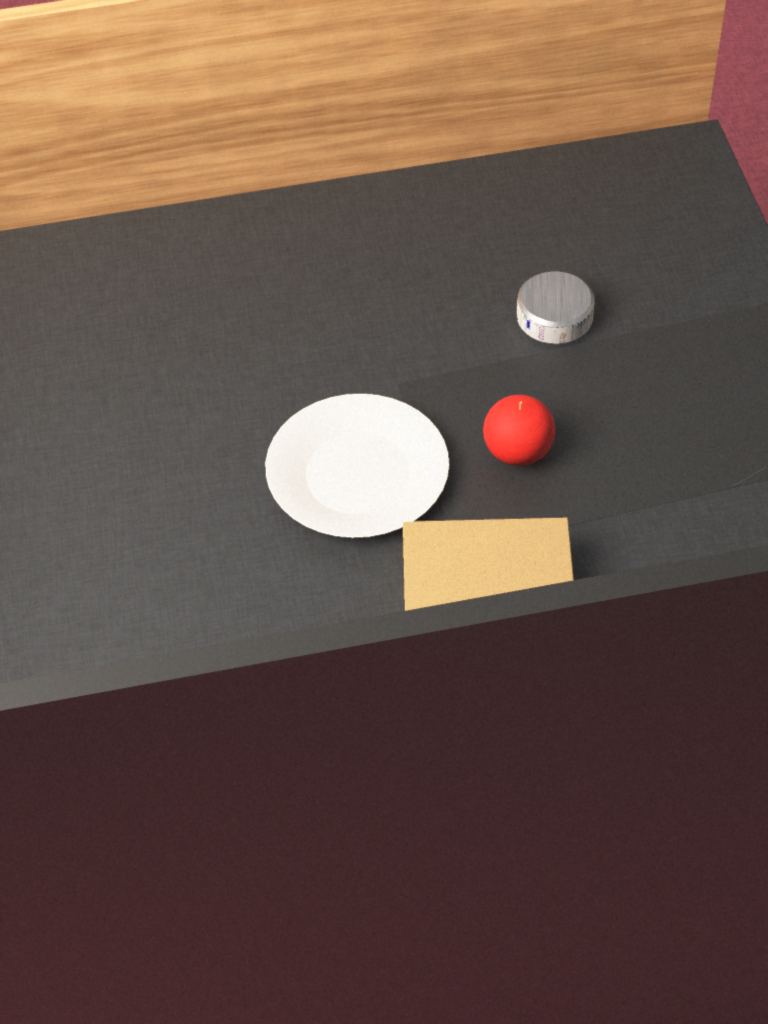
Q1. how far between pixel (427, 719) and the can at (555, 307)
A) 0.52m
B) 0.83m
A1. B) 0.83m

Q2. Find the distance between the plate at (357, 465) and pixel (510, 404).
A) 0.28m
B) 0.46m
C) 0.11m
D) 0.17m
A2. D) 0.17m

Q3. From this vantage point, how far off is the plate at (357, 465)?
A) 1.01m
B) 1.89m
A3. B) 1.89m

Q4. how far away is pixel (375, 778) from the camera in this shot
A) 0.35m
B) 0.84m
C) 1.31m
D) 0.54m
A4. C) 1.31m

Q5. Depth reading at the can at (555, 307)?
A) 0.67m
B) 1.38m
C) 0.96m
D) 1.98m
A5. D) 1.98m

